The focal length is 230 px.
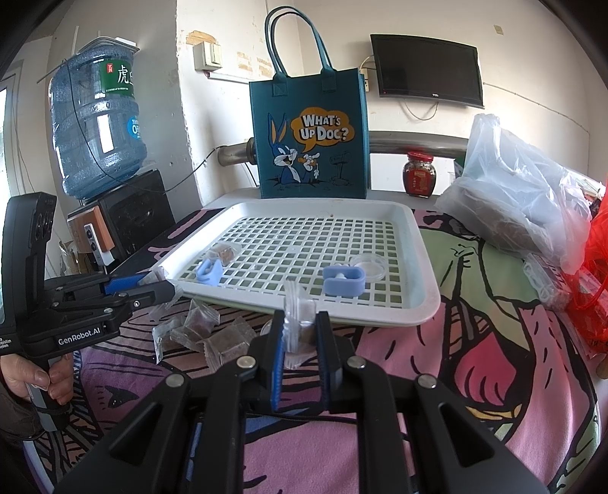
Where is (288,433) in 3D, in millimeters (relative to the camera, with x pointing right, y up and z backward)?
(-8, -117, -122)

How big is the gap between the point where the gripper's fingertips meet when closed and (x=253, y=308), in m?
0.072

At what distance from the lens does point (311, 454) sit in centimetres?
10.7

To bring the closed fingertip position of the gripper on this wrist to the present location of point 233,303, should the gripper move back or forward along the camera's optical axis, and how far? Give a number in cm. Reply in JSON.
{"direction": "forward", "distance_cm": 6.4}

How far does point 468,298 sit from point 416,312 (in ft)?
0.326

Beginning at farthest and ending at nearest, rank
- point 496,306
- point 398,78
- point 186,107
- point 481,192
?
1. point 398,78
2. point 186,107
3. point 481,192
4. point 496,306

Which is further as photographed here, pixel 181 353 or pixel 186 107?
pixel 186 107

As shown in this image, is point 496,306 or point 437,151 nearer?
point 496,306

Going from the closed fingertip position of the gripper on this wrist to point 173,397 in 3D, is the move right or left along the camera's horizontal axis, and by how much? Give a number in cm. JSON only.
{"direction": "left", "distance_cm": 4.0}

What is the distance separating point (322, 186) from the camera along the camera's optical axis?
51.0 centimetres

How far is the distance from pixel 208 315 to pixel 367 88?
63.40 inches

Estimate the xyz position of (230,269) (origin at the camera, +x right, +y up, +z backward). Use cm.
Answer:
(-8.6, -1.7, -27.6)

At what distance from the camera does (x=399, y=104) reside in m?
1.201

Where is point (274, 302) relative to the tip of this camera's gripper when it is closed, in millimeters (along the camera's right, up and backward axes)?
(-22, 0, -54)

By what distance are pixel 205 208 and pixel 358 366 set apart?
0.575 m

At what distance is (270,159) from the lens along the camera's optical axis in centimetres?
51.4

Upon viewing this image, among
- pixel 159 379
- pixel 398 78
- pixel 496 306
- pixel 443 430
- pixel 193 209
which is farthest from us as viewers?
pixel 398 78

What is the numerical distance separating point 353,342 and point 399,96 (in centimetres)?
154.8

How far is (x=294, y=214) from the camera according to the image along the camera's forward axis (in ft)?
1.311

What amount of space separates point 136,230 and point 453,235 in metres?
0.654

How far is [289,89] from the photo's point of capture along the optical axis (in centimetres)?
42.3

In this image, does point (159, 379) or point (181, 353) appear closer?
point (159, 379)

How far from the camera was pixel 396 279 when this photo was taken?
0.758ft

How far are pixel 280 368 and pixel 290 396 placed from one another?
92 mm

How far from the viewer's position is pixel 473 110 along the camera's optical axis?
102.1 cm

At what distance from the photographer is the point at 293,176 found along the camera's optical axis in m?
0.522

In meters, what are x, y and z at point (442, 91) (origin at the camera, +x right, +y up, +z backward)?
(0.899, 1.047, -1.000)
